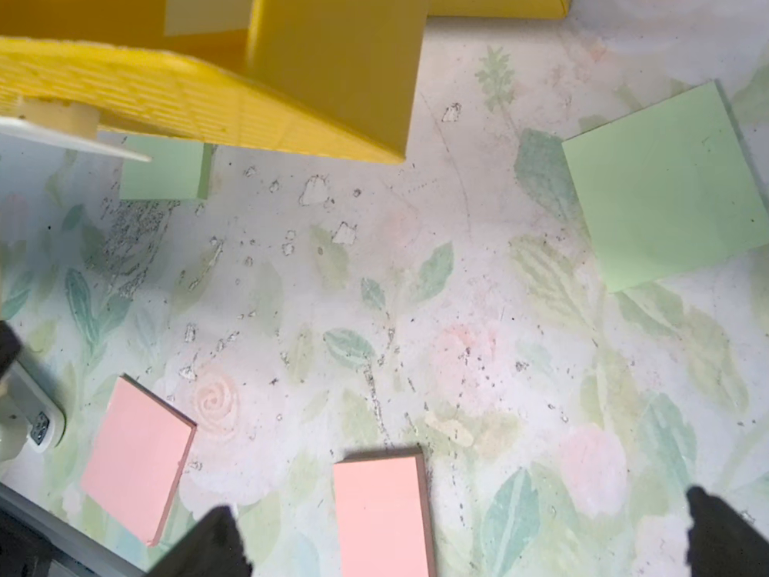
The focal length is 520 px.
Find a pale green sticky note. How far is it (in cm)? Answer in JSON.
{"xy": [662, 175], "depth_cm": 25.5}
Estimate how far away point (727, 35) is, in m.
0.25
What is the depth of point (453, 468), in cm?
27.4
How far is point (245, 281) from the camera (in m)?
0.34
